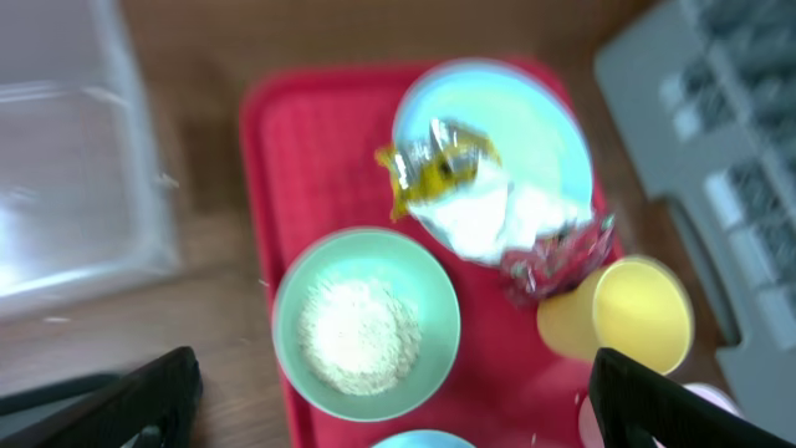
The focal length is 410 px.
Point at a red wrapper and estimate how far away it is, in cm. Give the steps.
Location: (545, 269)
Edges: (508, 283), (612, 239)
Apparent size = √((612 − 508)² + (283 − 239)²) = 113 px
True size ≈ 8.3 cm
Distance = focal length × true size / apparent size = 410 × 8.3 / 113 = 30.1 cm
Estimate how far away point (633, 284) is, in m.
0.281
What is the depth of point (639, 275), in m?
0.277
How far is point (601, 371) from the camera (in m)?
0.092
